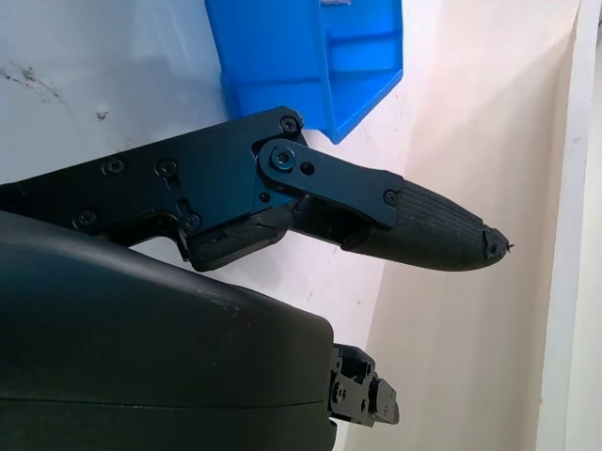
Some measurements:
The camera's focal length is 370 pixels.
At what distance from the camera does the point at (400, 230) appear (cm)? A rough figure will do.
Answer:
9 cm.
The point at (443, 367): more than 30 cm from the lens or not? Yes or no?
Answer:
Yes.
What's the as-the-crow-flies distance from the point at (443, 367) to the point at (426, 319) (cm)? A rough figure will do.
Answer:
8 cm.
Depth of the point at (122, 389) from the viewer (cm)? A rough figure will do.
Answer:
5 cm.
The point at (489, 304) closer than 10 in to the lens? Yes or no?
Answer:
No.
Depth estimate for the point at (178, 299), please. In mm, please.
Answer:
61 mm.
